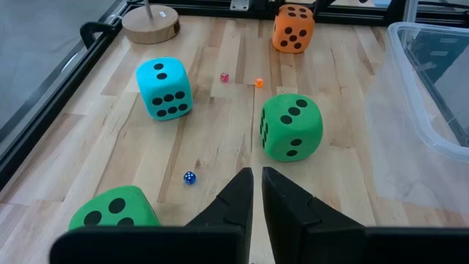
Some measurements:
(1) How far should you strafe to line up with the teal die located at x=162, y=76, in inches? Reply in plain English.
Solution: To be in line with the teal die located at x=162, y=76, the fingertips should slide 5.2in to the left.
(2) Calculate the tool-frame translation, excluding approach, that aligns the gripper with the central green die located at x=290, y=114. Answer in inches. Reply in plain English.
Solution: The in-plane displacement from the gripper axis to the central green die located at x=290, y=114 amounts to 2.6in to the right and 1.3in down.
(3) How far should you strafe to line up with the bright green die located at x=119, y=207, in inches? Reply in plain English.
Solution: To be in line with the bright green die located at x=119, y=207, the fingertips should slide 5.3in to the left.
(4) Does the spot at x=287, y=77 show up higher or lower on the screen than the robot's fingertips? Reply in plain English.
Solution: The spot at x=287, y=77 is higher in the photo.
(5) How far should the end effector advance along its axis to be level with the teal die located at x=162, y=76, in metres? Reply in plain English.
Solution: Measured along the approach axis, the fingertips are short of the teal die located at x=162, y=76 by 0.298m.
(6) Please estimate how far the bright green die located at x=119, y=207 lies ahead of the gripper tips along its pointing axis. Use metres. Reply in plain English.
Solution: To be level with the bright green die located at x=119, y=207, the gripper must still advance 0.110m.
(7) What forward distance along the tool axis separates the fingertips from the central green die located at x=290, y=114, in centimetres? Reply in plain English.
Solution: Only counting the approach direction, the central green die located at x=290, y=114 is forward of the fingertip plane by 23.1cm.
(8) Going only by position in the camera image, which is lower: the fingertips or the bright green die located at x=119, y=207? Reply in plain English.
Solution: In the camera image, the bright green die located at x=119, y=207 appears lower than the fingertips.
